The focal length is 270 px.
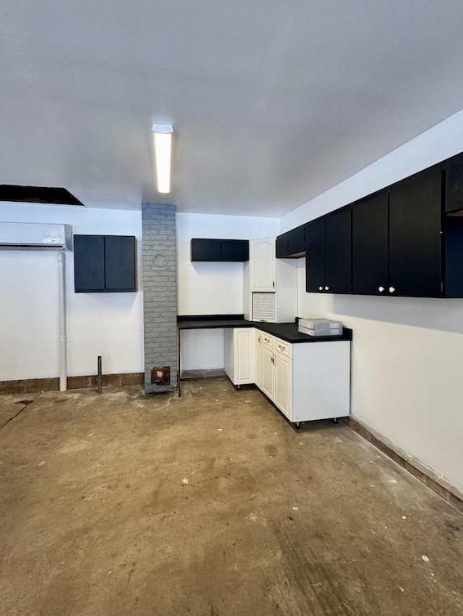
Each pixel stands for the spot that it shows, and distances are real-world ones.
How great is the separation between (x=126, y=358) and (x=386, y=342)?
3599mm

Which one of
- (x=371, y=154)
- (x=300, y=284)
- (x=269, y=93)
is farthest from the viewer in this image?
(x=300, y=284)

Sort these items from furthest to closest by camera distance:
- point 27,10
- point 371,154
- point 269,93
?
point 371,154, point 269,93, point 27,10

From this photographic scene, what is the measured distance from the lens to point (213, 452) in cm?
261

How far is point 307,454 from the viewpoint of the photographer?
102 inches

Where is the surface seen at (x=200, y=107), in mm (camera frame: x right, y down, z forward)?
(-213, -1349, 1733)

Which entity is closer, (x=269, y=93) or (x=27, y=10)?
(x=27, y=10)

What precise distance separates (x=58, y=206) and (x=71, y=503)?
380cm

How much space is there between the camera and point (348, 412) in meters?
3.08

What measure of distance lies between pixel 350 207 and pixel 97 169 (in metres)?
2.55

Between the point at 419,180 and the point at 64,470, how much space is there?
11.6ft

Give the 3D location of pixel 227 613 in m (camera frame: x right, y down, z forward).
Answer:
(-0.02, 1.43, 1.37)

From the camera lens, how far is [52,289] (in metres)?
4.01

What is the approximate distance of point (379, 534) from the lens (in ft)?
5.88

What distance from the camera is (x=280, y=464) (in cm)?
244

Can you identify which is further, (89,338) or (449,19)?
(89,338)

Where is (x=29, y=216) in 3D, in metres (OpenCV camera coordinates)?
(-2.98, -1.37, 3.85)

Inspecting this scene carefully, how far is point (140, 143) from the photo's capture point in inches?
86.3

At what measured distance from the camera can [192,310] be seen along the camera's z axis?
14.9 feet

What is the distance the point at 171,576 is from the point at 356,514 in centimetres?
123

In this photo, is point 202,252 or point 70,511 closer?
point 70,511

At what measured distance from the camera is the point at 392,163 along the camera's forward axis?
2.37 meters

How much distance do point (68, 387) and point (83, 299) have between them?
135cm
